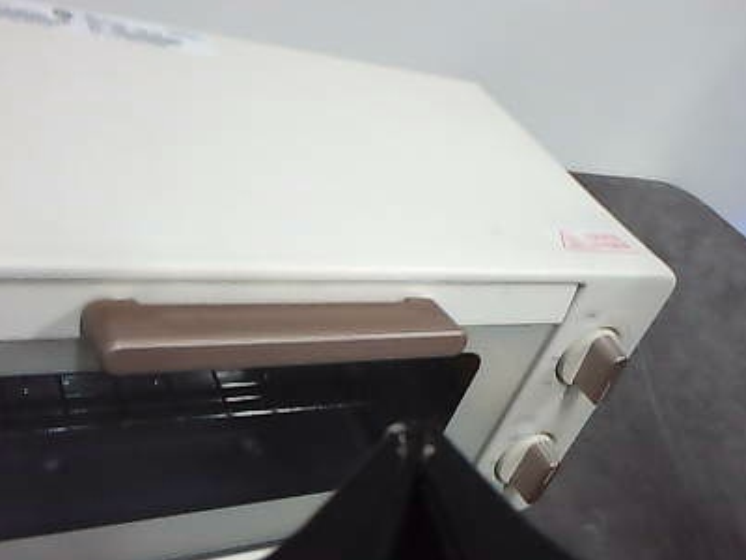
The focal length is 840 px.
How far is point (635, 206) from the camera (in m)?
1.03
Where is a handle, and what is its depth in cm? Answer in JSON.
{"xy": [137, 336], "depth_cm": 24.9}
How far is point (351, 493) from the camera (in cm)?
10.5
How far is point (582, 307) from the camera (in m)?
0.38
